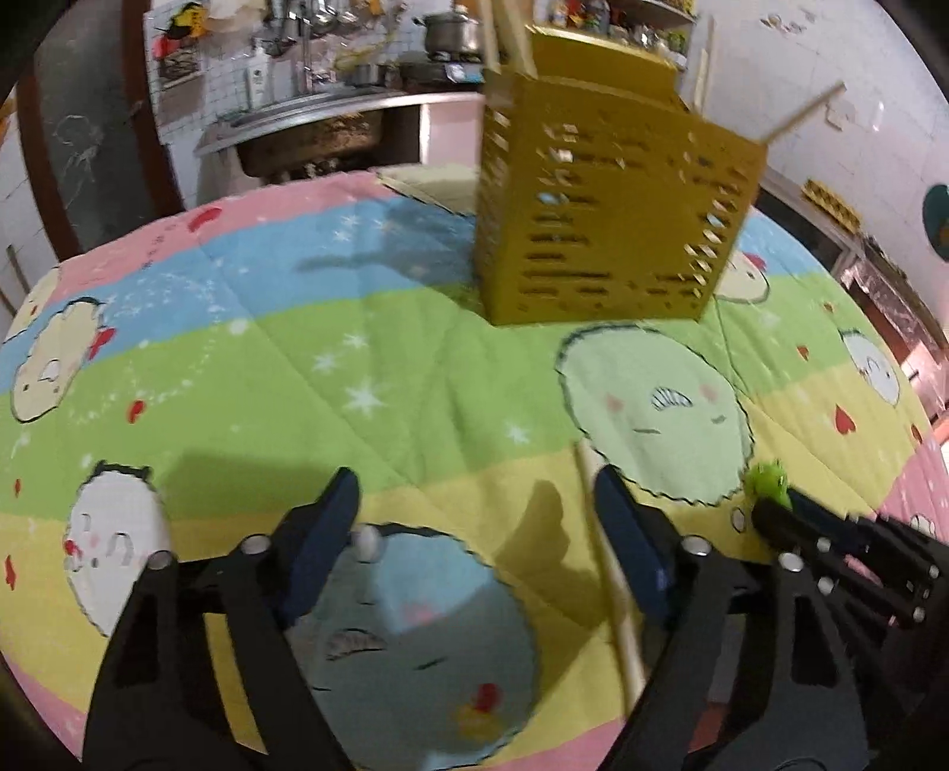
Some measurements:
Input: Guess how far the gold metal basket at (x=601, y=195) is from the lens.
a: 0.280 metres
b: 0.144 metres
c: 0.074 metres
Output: b
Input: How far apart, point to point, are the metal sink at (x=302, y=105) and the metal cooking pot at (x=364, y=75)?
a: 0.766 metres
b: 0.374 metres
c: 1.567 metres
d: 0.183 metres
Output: b
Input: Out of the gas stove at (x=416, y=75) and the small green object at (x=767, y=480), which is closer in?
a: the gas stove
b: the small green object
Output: b
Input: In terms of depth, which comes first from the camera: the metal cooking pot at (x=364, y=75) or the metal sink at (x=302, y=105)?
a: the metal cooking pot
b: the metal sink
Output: b
